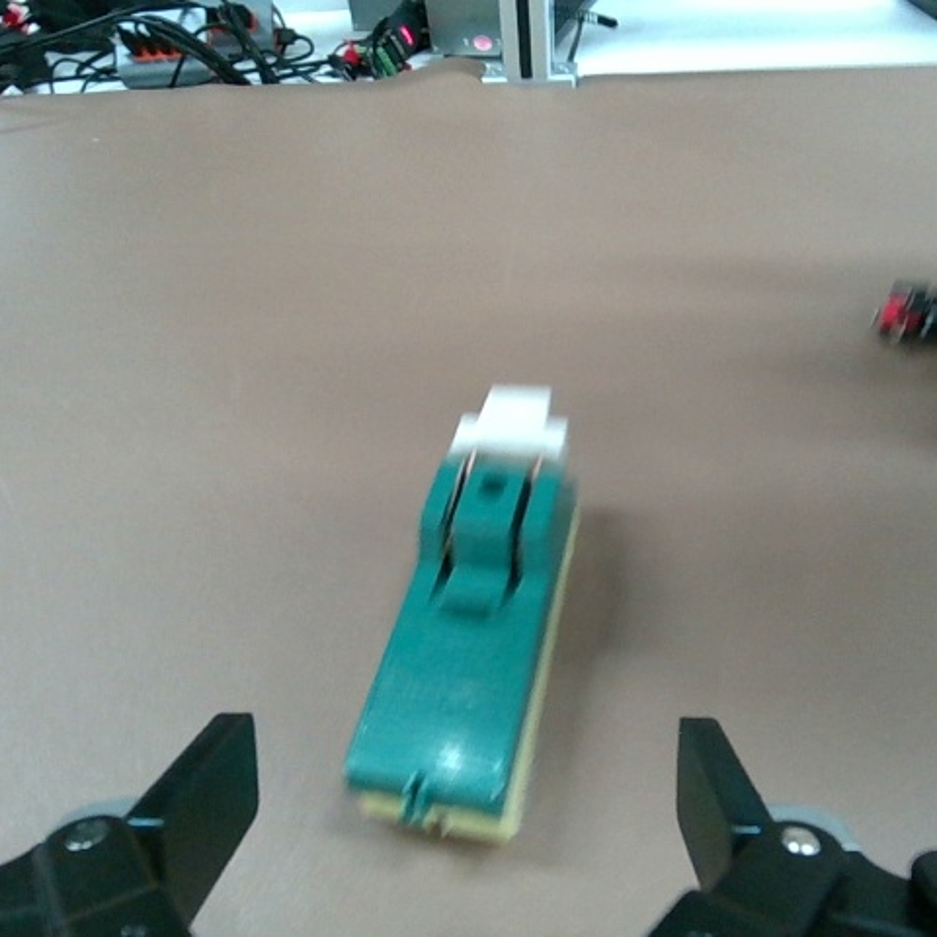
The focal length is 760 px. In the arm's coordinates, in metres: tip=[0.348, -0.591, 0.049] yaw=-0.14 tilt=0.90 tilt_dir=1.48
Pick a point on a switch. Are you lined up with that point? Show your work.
Switch: at (469, 645)
Where the gripper would land if lowered straight down: (492, 862)
Error right in the image ≈ -0.004 m
Error up in the image ≈ 0.049 m
Image right, in the arm's axes = (cos(yaw), sin(yaw)) = (cos(-0.14), sin(-0.14)) = (0.990, -0.140)
Image up, in the arm's axes = (-sin(yaw), cos(yaw)) = (0.140, 0.990)
Move = error right × image right + error up × image up = -0.004 × (0.990, -0.140) + 0.049 × (0.140, 0.990) = (0.003, 0.049) m
Target = tip + move = (0.348, -0.591) + (0.003, 0.049) = (0.351, -0.542) m
Length of the move = √(0.003² + 0.049²) = 0.049 m
Lined up (within 0.02 m)? 0.049 ≥ 0.02, so no
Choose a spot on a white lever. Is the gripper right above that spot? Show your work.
White lever: at (512, 424)
Where the gripper would land if lowered straight down: (492, 862)
Error right in the image ≈ 0.010 m
Error up in the image ≈ 0.124 m
Image right, in the arm's axes = (cos(yaw), sin(yaw)) = (cos(-0.14), sin(-0.14)) = (0.990, -0.140)
Image up, in the arm's axes = (-sin(yaw), cos(yaw)) = (0.140, 0.990)
Move = error right × image right + error up × image up = 0.010 × (0.990, -0.140) + 0.124 × (0.140, 0.990) = (0.027, 0.121) m
Target = tip + move = (0.348, -0.591) + (0.027, 0.121) = (0.375, -0.470) m
Length of the move = √(0.027² + 0.121²) = 0.124 m
Lined up (within 0.02 m)? 0.124 ≥ 0.02, so no
